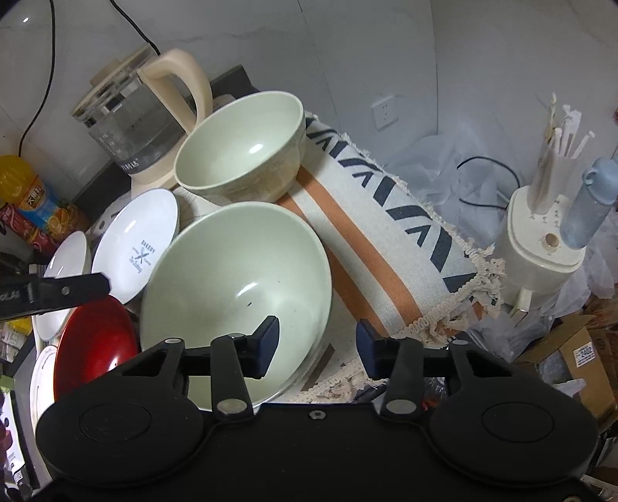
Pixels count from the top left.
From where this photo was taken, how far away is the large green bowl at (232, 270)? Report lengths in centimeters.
25.2 centimeters
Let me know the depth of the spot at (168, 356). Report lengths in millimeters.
76 millimeters
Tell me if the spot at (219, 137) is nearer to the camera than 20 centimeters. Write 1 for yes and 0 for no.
0
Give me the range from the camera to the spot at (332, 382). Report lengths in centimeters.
21.9 centimeters
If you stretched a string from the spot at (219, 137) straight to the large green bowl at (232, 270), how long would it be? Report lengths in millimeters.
183 millimeters
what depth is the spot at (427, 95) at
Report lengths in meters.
0.790 meters
